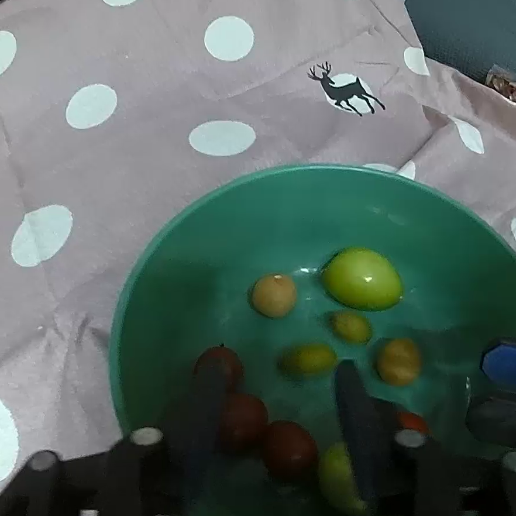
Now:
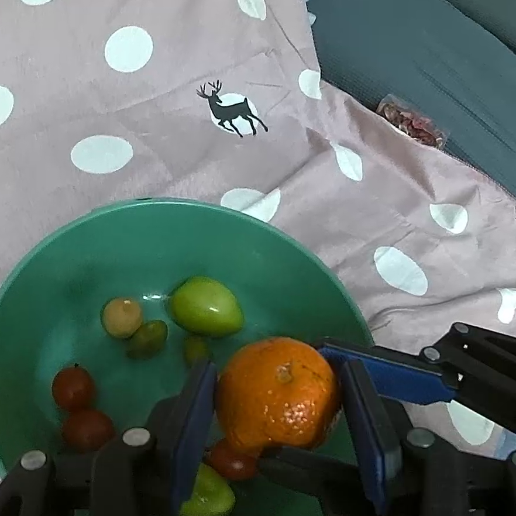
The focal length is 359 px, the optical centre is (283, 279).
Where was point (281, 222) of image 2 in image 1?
hidden
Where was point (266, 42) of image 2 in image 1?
[367, 20]
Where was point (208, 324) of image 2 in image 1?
[368, 296]
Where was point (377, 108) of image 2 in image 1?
[486, 80]
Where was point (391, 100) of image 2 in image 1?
[497, 71]
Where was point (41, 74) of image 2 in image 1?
[141, 68]
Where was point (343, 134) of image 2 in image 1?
[457, 109]
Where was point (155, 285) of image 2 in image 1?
[303, 258]
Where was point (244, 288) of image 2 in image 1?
[402, 257]
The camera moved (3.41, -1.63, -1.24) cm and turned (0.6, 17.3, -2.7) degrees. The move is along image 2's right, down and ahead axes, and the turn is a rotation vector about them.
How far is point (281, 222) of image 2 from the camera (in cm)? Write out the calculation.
In image 1: hidden, so can't triangulate
Estimated depth ≈ 34.9 cm
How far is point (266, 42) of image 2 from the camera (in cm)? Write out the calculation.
In image 1: (367, 20)
Lens distortion: too large to triangulate
Estimated depth ≈ 44.6 cm
